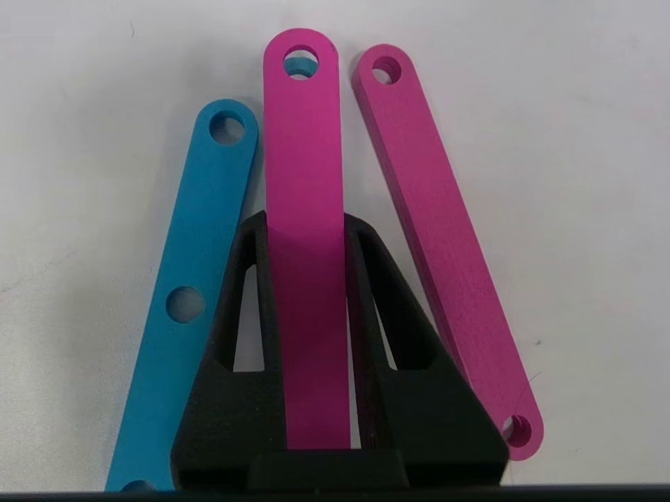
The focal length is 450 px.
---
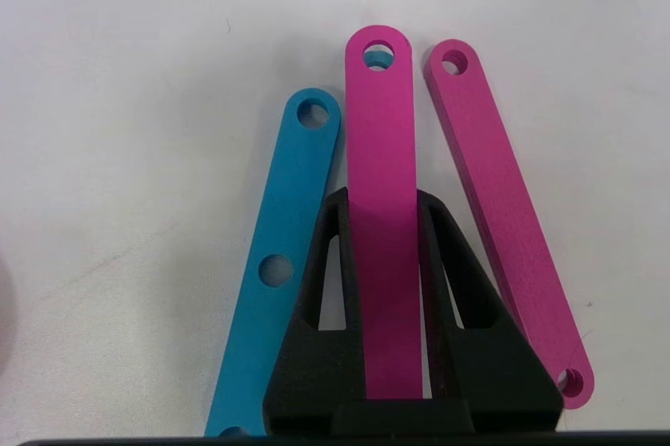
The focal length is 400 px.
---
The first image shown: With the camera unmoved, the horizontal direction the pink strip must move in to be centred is left.
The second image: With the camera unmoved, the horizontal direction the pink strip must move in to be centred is left.
